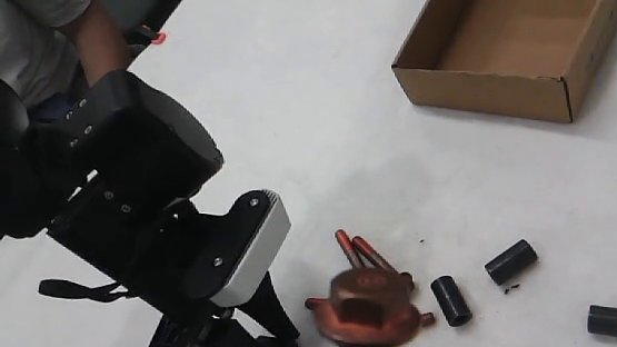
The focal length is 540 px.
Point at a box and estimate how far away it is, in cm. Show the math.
Pixel: (517, 58)
Endpoints: (395, 61), (601, 61)
Size in pixels = 601 - 395 = 206 px
Real size ≈ 16.7 cm
Distance from the camera = focal length · real size / size in pixels = 540 · 16.7 / 206 = 43.8 cm
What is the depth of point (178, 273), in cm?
32.6
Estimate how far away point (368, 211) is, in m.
0.478
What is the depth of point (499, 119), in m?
0.465
